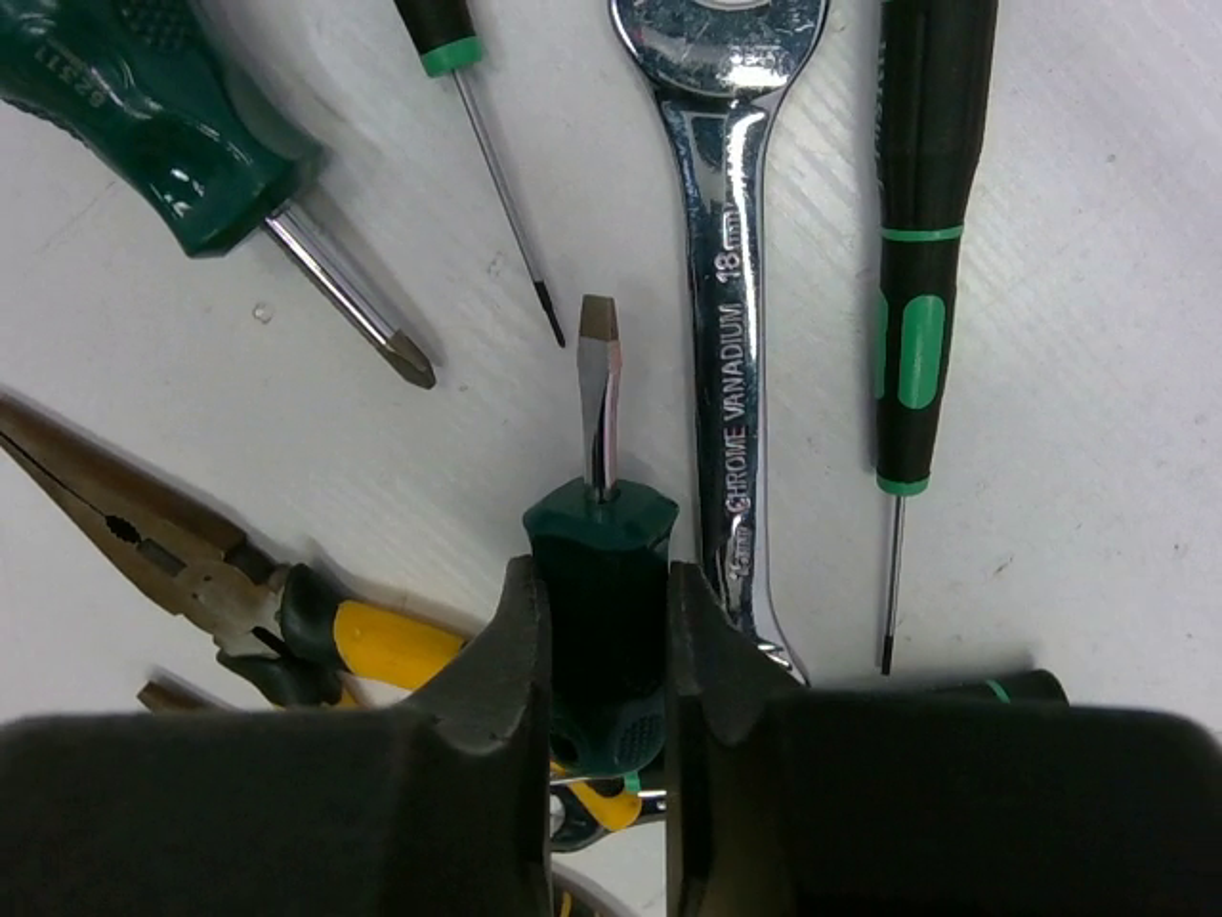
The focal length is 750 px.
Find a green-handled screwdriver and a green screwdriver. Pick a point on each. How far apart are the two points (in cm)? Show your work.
Green-handled screwdriver: pixel (600, 530), depth: about 12.5 cm
Green screwdriver: pixel (447, 42), depth: about 11.7 cm
Offset in the image plane: about 8.1 cm
Depth offset = 12.5 - 11.7 = 0.8 cm
Distance = sqrt(offset in the image plane^2 + depth offset^2) = sqrt(8.1^2 + 0.8^2) = 8.1 cm
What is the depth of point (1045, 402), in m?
0.147
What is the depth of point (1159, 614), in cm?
16.7
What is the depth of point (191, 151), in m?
0.108
